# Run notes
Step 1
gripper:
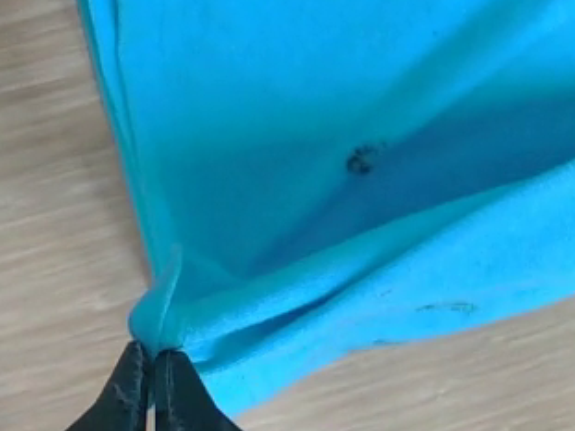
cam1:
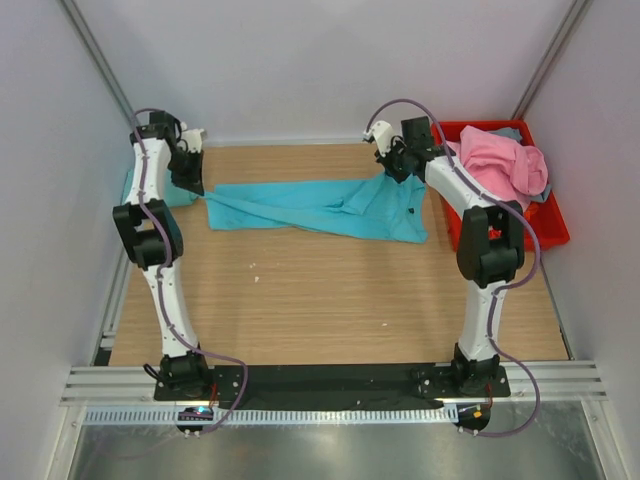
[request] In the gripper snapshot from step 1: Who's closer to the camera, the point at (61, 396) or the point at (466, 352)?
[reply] point at (61, 396)
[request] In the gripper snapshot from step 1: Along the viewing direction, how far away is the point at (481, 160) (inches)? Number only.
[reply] 9.2
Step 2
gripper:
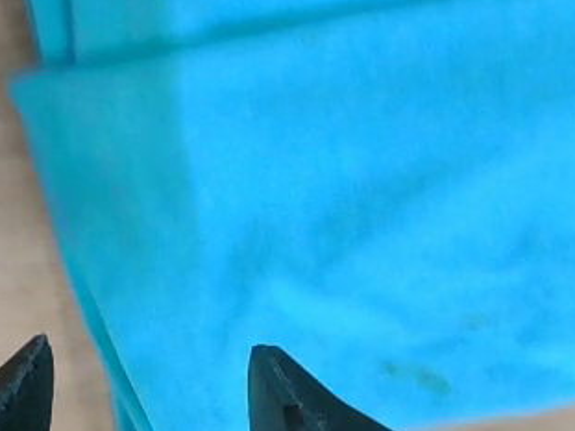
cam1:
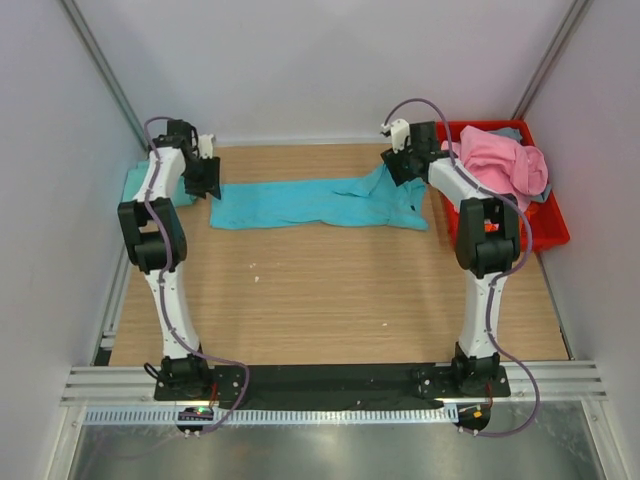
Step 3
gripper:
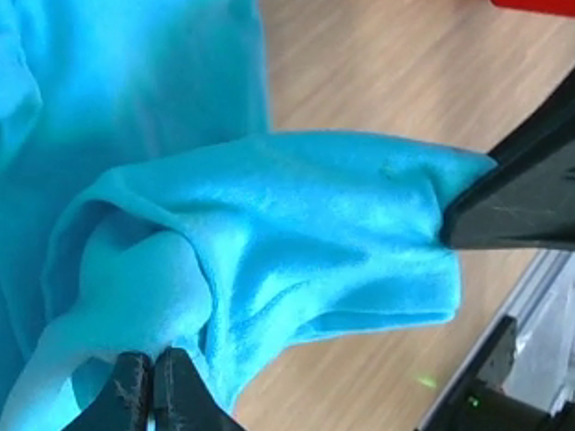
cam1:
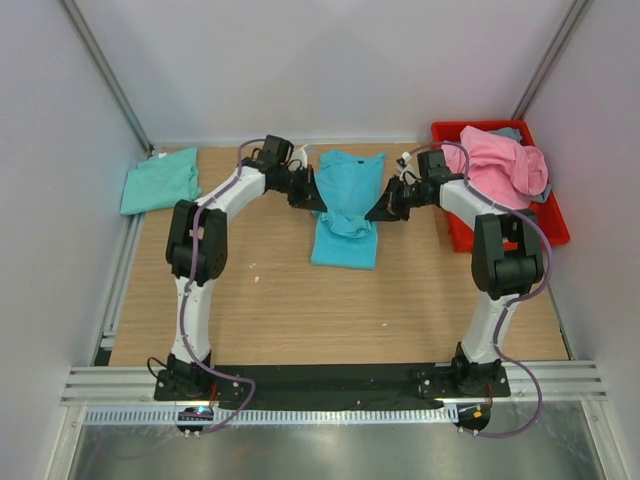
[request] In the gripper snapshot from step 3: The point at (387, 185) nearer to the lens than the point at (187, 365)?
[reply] Nope
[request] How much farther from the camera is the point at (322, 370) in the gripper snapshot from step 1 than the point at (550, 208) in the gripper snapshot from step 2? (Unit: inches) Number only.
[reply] 1.7
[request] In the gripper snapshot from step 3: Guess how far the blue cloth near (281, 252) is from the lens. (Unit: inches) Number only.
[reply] 7.7
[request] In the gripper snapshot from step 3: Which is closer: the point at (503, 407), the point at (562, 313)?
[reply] point at (503, 407)
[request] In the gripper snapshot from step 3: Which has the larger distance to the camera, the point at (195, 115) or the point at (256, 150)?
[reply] point at (195, 115)
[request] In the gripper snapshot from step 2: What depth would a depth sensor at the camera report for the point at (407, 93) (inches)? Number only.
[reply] 7.6
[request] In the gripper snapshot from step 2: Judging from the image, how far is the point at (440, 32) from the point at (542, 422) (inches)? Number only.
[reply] 5.7
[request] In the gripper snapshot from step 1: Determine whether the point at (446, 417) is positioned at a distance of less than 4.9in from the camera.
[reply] Nope
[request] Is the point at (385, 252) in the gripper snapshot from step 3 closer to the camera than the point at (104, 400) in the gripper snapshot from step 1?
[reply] Nope
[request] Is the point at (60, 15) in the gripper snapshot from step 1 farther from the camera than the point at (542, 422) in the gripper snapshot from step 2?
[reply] Nope
